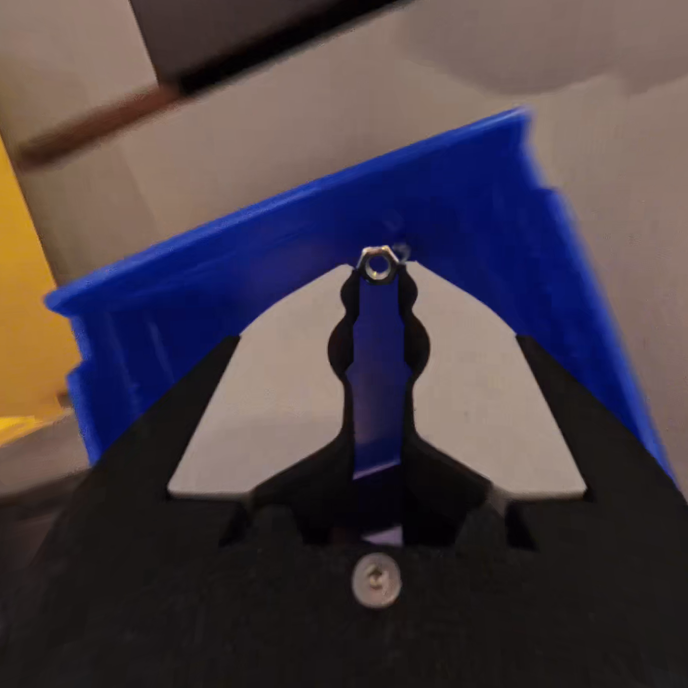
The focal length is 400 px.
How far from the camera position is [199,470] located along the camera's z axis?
71mm

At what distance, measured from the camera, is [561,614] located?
0.048 meters

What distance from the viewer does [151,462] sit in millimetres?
73

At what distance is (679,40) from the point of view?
0.205m

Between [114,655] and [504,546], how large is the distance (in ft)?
0.156

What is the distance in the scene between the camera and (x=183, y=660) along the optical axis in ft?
0.160

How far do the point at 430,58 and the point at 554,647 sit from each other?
29.0 centimetres

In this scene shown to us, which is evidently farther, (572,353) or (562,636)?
(572,353)

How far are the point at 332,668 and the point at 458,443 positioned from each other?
0.036m

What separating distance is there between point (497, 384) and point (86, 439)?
17.3 centimetres

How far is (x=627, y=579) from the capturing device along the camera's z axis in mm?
53

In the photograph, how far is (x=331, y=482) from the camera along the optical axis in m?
0.076

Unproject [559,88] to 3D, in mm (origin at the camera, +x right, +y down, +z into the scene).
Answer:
(135, -160, 222)

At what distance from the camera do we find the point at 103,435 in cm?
18.7

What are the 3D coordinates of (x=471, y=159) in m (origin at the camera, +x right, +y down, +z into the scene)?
(0.055, -0.080, 0.160)

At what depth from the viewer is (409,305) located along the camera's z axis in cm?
11.3

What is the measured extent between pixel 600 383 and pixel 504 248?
0.083m

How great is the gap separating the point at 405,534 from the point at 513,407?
21.1cm

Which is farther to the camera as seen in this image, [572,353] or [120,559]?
[572,353]

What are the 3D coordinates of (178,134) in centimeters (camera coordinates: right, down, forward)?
(-11.1, -14.5, 27.4)
